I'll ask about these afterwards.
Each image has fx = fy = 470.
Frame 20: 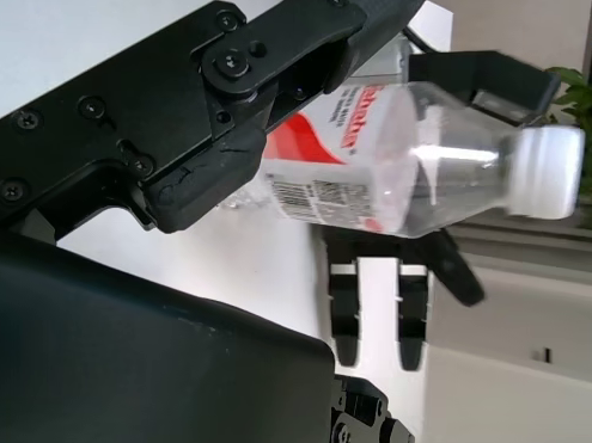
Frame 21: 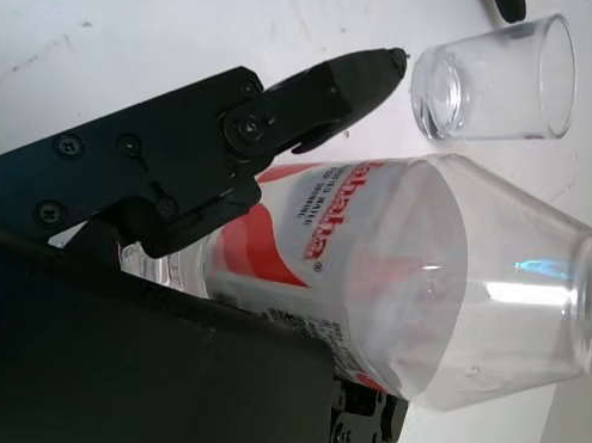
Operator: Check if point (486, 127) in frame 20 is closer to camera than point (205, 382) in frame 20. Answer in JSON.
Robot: {"estimate": false}
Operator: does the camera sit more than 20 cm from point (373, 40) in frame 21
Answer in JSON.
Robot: {"estimate": true}
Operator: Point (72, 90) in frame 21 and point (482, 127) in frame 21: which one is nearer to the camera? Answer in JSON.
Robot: {"estimate": "point (72, 90) in frame 21"}
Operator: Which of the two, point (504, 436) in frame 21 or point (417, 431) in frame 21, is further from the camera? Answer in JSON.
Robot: {"estimate": "point (504, 436) in frame 21"}
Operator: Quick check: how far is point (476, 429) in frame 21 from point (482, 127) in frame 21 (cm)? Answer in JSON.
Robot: {"estimate_cm": 26.0}
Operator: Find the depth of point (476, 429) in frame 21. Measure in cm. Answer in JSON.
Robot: {"estimate_cm": 39.1}
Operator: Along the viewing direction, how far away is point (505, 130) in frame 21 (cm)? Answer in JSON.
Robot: {"estimate_cm": 28.0}
